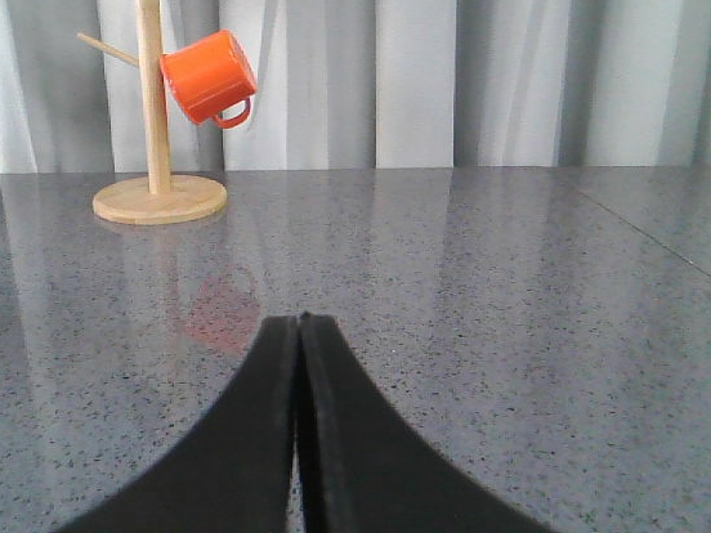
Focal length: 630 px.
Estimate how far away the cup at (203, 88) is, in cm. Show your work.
Real size: about 7.4 cm
Endpoints: (177, 100), (249, 68)
Apparent size = sqrt((249 - 177)^2 + (100 - 68)^2) = 79 px
Depth = focal length * real size / apparent size = 630 * 7.4 / 79 = 59.0 cm
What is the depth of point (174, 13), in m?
0.705
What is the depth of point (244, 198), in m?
0.653
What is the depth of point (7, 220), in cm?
60.1
